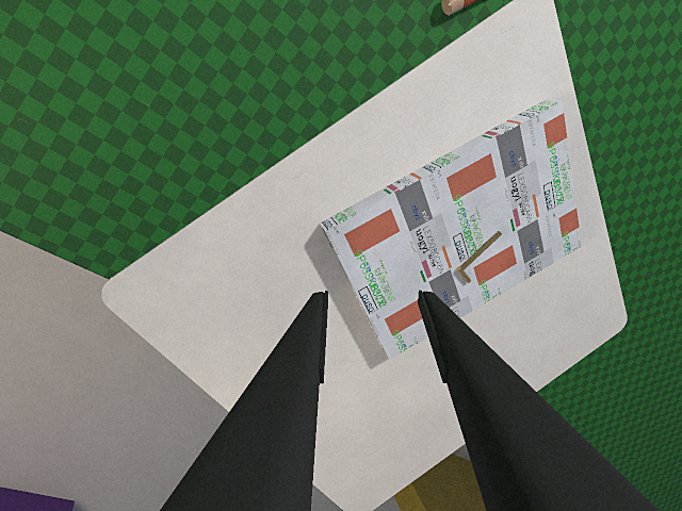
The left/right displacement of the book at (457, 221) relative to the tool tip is 84 mm right.
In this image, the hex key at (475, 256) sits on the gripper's right.
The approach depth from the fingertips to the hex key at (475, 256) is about 211 mm.
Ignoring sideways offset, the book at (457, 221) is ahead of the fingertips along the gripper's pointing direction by 208 mm.
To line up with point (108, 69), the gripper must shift left.
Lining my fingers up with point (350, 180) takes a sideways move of 4 mm left.
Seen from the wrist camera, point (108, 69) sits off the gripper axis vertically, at 68 mm up.
